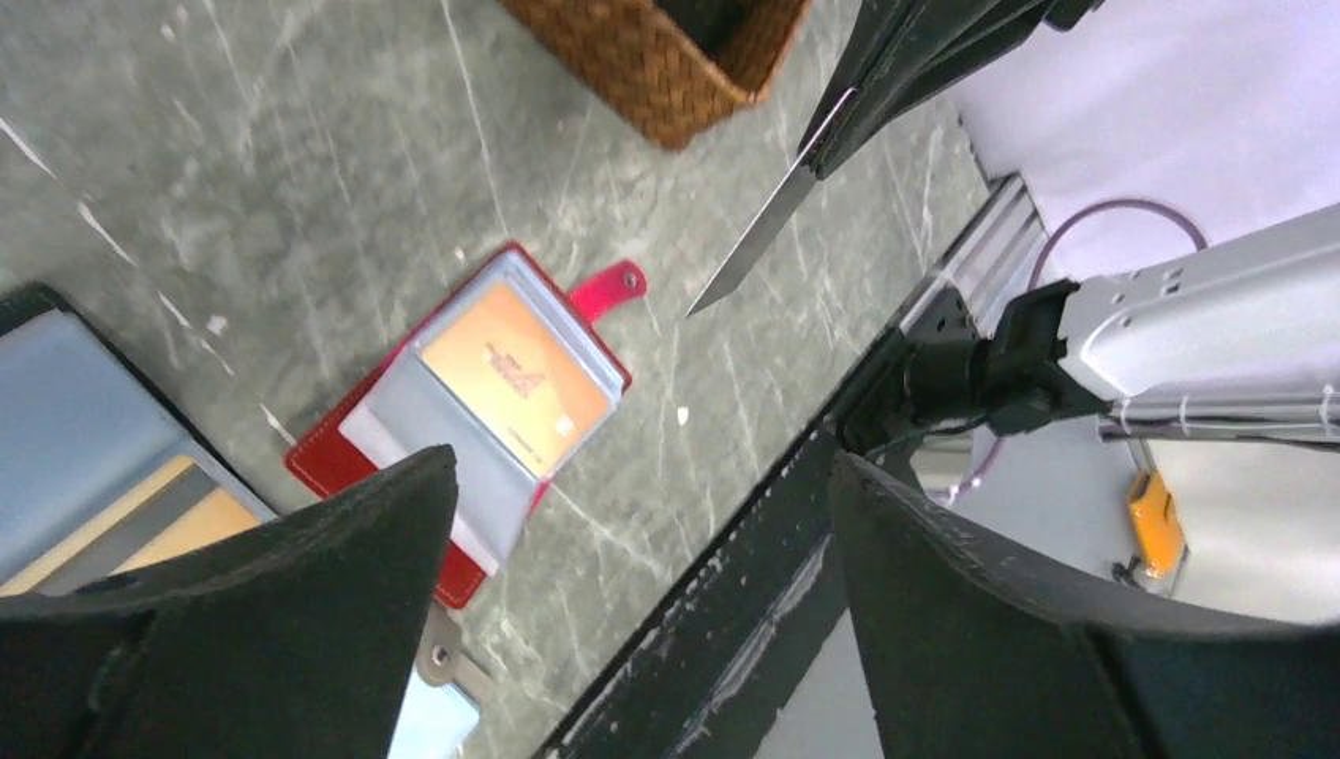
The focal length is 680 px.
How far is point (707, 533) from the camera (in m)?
0.425
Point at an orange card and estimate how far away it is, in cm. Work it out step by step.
Position in the image: (500, 359)
Opposite edges: (460, 316), (577, 443)
Size in pixels = √((577 − 460)² + (443 − 316)²) = 173 px
True size ≈ 8.6 cm
Depth = focal length × true size ÷ size in pixels = 680 × 8.6 ÷ 173 = 33.8 cm
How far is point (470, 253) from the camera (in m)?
0.349
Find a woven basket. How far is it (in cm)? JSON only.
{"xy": [617, 40], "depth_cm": 35.3}
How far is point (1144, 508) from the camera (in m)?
0.780
